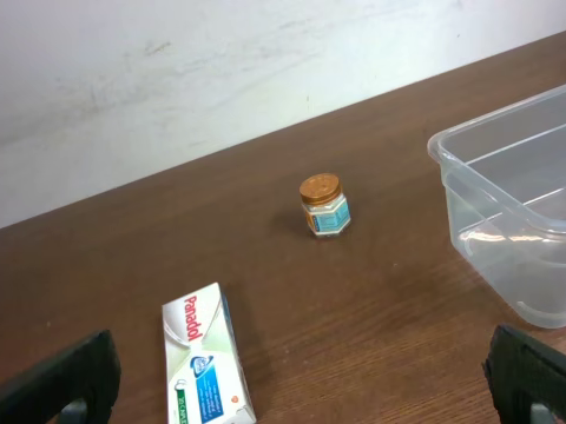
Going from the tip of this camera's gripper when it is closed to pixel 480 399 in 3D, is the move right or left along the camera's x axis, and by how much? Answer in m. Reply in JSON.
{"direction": "right", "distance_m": 0.113}

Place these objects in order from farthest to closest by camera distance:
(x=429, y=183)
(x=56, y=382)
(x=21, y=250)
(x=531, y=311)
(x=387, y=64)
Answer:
1. (x=387, y=64)
2. (x=21, y=250)
3. (x=429, y=183)
4. (x=531, y=311)
5. (x=56, y=382)

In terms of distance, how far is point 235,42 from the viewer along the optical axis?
552mm

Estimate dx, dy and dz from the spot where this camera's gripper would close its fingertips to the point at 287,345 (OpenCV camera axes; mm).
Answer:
(-2, 68, 197)

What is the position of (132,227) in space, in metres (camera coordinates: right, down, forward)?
(-0.193, 0.021, 0.505)

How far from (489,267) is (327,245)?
14.7 centimetres

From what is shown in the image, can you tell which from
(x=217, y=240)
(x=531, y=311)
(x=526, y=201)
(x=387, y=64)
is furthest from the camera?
(x=387, y=64)

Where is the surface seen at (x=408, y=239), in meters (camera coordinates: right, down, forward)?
(0.115, 0.025, 0.343)

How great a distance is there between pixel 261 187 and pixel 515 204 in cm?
32.4

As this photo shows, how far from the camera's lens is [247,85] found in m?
0.585

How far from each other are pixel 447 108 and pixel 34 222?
25.14 inches

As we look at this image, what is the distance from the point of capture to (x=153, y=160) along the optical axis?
2.029ft

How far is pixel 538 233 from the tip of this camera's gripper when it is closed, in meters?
0.176

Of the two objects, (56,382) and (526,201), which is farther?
(526,201)

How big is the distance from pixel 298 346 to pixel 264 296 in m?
0.066

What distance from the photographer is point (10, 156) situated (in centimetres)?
57.6

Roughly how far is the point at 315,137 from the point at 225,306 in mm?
325

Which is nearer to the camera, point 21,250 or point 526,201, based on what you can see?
point 526,201

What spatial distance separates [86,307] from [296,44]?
44.3cm

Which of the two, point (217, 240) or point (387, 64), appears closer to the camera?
point (217, 240)

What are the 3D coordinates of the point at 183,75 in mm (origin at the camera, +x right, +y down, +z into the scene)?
(-143, -197, 562)

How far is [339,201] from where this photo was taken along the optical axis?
14.29 inches

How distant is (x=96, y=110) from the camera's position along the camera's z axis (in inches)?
22.27

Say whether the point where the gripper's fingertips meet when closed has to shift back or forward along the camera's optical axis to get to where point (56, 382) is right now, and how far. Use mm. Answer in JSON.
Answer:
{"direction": "back", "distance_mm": 20}

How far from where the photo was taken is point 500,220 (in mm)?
232

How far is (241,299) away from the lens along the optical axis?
0.346m

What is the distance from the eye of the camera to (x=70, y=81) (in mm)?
542
